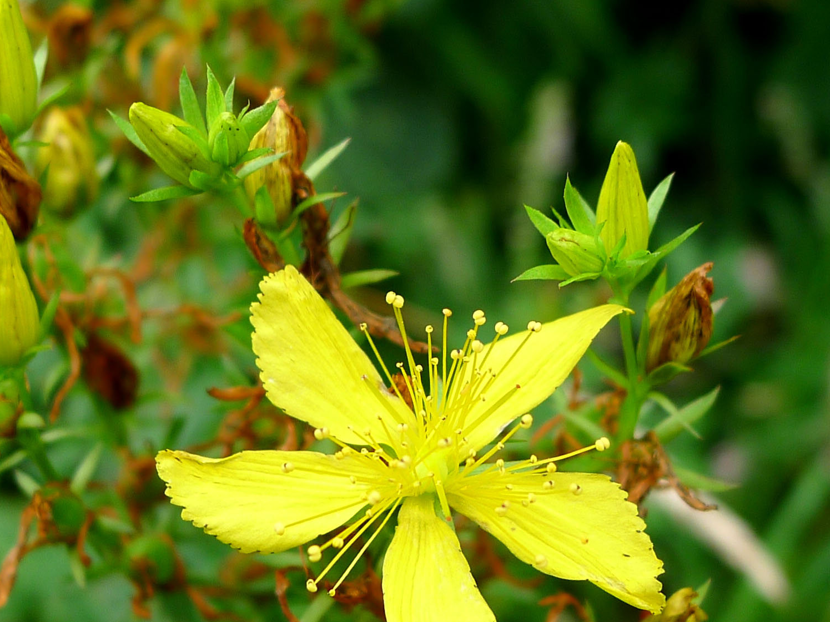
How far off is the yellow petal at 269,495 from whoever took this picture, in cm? 7.1 centimetres or so.
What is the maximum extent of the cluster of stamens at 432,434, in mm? 17 millimetres or so.
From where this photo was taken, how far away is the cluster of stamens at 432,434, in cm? It's roughly 7.6 centimetres from the lens.
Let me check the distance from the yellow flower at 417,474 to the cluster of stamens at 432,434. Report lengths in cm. I get 0.3 centimetres.
